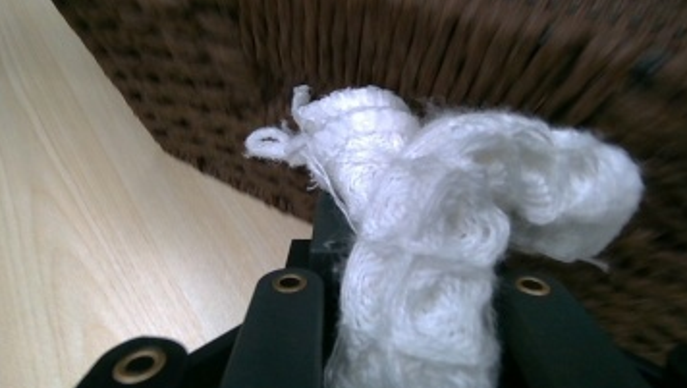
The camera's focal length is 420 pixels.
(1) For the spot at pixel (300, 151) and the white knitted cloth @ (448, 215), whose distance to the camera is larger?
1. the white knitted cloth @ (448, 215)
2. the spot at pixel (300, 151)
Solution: 2
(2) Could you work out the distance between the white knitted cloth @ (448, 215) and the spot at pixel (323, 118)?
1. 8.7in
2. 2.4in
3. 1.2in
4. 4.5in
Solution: 3
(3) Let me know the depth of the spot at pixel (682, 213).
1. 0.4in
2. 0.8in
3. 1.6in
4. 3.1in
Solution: 4
